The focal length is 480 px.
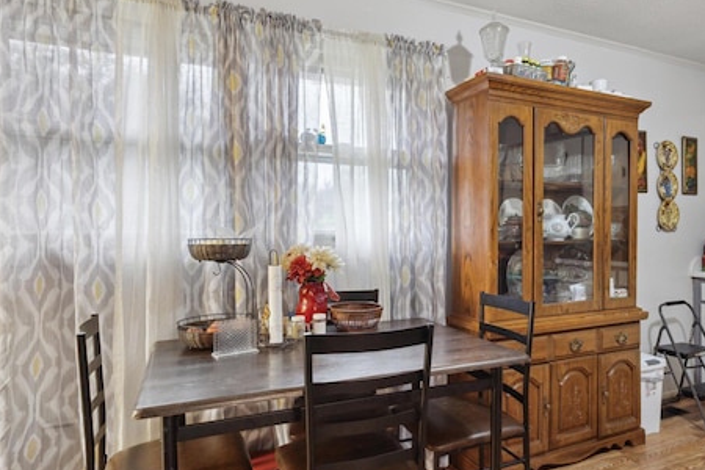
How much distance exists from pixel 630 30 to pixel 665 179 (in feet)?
3.76

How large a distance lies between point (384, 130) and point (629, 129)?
61.2 inches

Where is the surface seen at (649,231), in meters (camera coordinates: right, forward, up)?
(2.25, 3.42, 0.03)

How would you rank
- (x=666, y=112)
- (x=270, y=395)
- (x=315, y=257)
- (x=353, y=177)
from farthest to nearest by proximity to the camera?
(x=666, y=112) → (x=353, y=177) → (x=315, y=257) → (x=270, y=395)

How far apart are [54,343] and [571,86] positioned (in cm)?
283

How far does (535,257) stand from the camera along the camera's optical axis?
254 centimetres

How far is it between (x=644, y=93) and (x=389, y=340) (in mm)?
3190

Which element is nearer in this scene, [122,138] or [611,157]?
[122,138]

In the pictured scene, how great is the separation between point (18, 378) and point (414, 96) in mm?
2224

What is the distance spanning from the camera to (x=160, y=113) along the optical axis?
2.22m

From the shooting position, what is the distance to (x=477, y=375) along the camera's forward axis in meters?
2.25

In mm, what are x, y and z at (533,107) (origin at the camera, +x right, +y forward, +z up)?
(993, 2545, 696)

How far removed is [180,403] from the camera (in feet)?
4.55

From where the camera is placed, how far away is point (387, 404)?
152cm

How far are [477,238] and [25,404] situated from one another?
2.15 metres

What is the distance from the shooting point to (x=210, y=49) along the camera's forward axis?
230 cm

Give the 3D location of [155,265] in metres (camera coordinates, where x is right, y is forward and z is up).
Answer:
(-0.85, 2.19, -0.14)

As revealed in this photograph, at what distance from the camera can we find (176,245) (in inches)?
87.8

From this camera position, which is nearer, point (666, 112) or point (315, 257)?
point (315, 257)

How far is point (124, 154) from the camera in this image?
2.19 meters

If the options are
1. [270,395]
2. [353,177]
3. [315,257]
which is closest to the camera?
[270,395]

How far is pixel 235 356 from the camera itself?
1.87 m

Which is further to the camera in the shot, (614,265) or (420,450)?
(614,265)
